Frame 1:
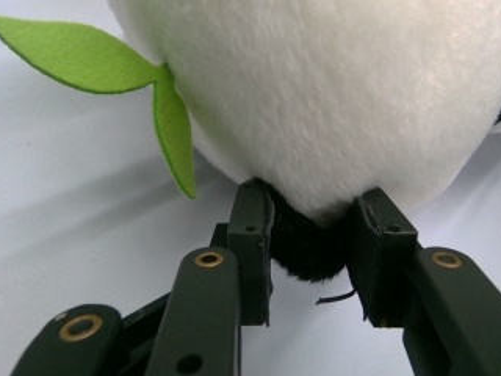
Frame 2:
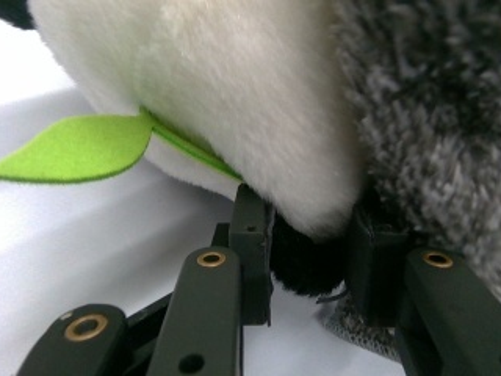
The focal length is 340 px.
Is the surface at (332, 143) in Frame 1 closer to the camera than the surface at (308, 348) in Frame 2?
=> Yes.
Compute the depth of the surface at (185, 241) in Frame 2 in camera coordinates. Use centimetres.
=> 14.3 centimeters.
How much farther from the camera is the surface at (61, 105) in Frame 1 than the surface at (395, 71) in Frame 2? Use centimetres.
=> 5.5 centimeters.
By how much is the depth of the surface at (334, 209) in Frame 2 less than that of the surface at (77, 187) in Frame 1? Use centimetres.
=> 3.4 centimeters.
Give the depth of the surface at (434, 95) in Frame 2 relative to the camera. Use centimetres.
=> 8.1 centimeters.
